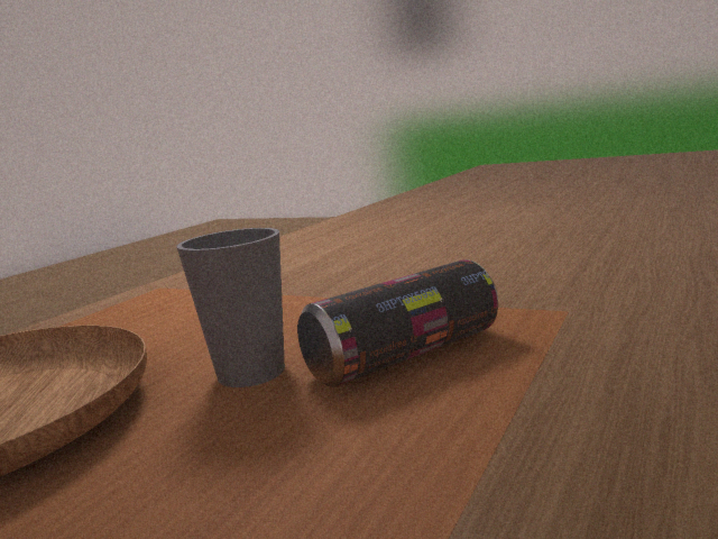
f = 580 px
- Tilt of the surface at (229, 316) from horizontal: 84°
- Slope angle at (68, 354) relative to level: 35°
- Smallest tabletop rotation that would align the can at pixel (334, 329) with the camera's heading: 59°
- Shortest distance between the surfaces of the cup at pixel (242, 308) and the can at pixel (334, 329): 1.4 cm
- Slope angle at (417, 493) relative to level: 0°
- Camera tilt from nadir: 76°
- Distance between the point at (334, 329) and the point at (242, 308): 6.2 cm
